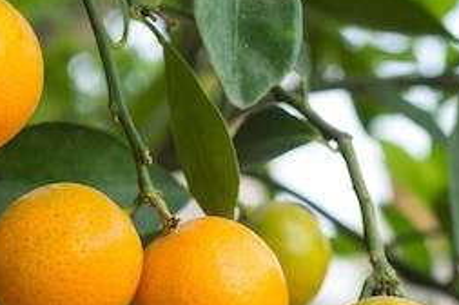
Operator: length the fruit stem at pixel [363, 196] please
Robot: Roughly 2.2 inches at its longest.
